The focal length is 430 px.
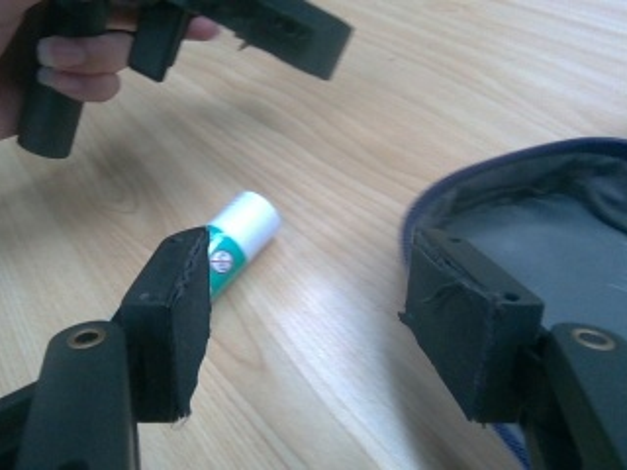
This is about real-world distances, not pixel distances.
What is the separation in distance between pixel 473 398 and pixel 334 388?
0.304ft

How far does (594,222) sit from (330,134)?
14.0 centimetres

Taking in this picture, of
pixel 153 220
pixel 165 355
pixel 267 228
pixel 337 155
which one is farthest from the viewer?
pixel 337 155

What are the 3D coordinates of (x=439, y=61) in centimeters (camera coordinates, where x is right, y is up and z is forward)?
(8.7, 12.1, 30.5)

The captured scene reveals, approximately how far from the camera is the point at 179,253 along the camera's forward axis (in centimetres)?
8.3

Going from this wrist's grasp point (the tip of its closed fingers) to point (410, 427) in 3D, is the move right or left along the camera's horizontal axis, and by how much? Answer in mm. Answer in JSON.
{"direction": "right", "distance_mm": 36}

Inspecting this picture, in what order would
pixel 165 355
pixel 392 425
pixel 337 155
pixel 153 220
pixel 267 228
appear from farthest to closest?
pixel 337 155
pixel 153 220
pixel 267 228
pixel 392 425
pixel 165 355

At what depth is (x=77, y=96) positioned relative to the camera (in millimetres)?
184

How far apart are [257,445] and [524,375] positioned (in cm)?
10.7

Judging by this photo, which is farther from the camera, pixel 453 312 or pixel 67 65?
pixel 67 65

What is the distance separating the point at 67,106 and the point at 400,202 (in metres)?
0.17

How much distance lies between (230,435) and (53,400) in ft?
0.37

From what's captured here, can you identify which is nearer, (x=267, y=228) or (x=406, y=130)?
(x=267, y=228)

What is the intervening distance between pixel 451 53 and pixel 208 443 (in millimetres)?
292

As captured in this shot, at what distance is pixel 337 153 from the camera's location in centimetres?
24.8

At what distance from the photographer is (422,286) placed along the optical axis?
0.09 metres

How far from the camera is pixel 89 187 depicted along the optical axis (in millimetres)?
239

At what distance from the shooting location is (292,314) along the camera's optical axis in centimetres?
18.3

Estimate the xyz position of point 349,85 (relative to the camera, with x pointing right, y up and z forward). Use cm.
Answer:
(2.4, 10.2, 29.2)

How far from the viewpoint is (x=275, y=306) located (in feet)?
0.61

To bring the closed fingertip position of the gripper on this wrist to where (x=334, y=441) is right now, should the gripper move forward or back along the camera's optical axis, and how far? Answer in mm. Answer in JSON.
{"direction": "forward", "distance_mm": 38}

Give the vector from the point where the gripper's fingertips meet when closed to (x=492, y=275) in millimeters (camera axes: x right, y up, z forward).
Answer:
(34, -1, -34)

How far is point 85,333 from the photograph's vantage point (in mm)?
64

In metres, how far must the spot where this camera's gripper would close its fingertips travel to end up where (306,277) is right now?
0.08

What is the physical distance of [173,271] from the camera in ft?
0.25

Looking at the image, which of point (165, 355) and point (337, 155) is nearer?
point (165, 355)

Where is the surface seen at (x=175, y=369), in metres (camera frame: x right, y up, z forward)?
(-0.023, -0.022, 0.069)
